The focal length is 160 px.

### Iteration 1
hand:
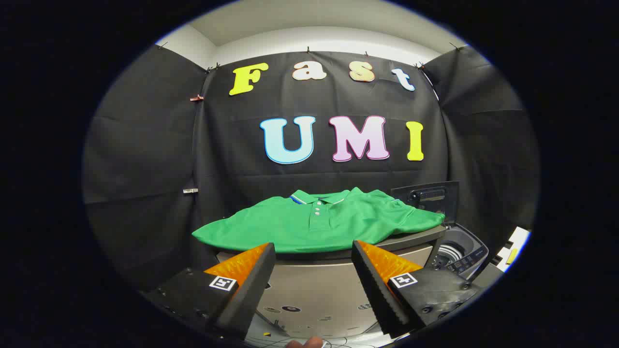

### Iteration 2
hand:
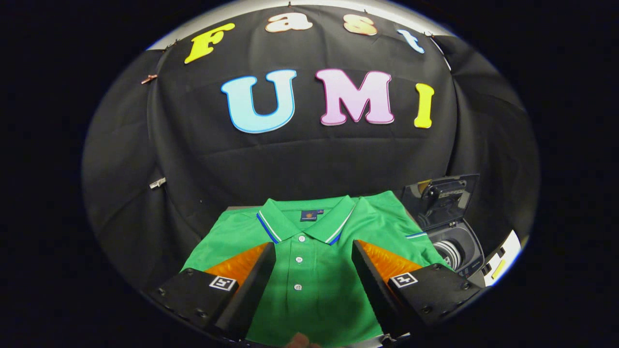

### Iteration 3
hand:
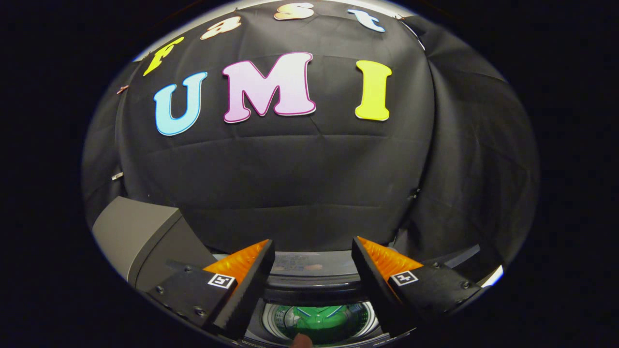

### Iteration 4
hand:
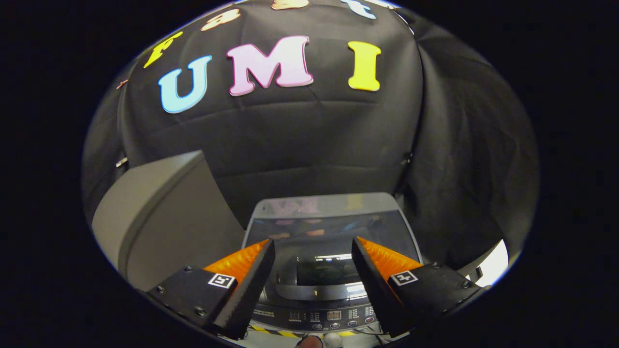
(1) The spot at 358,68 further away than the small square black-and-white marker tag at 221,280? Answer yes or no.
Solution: yes
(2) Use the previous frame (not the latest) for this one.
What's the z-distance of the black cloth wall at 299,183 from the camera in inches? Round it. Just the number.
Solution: 26
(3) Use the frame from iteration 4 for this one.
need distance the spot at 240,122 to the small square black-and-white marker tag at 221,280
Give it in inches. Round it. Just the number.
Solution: 27
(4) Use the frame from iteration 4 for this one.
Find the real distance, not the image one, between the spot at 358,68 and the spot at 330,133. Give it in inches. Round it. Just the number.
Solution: 15
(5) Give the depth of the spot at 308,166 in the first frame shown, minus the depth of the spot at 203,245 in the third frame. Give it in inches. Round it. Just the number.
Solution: 27
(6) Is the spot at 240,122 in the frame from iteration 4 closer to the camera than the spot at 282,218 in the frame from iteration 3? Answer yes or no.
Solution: yes
